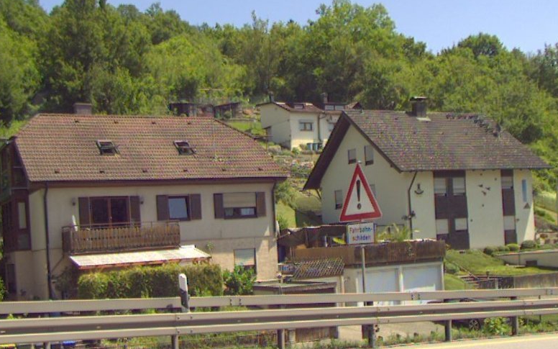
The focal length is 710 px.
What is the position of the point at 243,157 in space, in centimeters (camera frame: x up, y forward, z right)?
(86, 3701, -192)

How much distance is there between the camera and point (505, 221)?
54.4 meters

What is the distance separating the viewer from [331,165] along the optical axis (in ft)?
186

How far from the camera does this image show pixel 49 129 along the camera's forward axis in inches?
1342

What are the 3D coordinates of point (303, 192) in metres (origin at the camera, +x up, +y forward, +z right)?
(-1.52, 60.66, 1.96)

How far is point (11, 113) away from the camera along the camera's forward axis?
74447mm

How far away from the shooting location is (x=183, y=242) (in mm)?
32527

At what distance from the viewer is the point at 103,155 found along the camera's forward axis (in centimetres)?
3333

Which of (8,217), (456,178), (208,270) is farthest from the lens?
(456,178)

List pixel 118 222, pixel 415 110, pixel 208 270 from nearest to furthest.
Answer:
pixel 208 270 → pixel 118 222 → pixel 415 110

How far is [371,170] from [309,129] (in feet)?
96.5

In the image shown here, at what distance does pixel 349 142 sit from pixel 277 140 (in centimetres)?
2558

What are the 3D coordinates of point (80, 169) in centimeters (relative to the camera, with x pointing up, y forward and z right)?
(23, 3170, -908)

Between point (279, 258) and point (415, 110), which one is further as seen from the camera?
point (415, 110)

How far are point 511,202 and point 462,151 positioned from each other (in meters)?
5.74

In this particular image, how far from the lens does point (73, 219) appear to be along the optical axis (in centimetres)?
2995

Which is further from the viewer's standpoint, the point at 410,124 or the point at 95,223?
the point at 410,124

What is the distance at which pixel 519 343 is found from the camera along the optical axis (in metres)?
12.4

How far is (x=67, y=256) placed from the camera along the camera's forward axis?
3104cm

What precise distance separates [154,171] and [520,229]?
32.6 meters

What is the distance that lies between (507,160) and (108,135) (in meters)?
31.1

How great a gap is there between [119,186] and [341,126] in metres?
26.0

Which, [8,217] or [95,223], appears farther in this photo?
[8,217]
